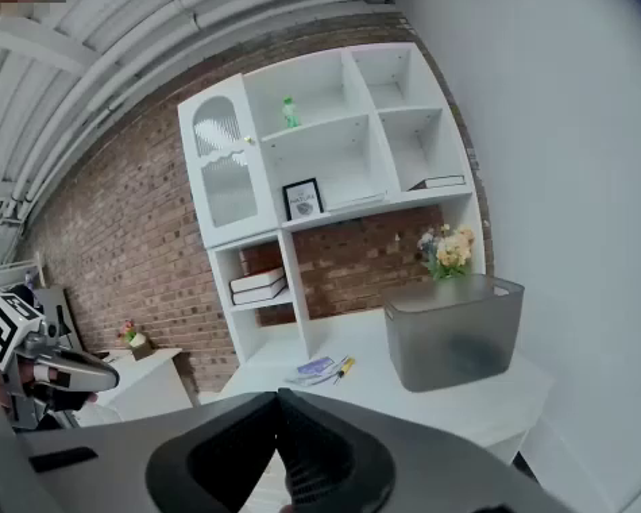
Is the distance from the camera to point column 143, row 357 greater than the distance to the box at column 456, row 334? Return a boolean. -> True
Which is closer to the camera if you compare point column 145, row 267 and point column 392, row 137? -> Point column 392, row 137.
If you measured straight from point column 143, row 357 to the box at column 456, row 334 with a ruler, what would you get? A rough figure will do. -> Approximately 1571 mm.
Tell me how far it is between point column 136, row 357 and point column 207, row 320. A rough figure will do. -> Approximately 560 mm.
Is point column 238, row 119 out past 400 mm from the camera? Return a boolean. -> True
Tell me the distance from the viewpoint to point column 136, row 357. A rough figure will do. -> Approximately 856 mm.
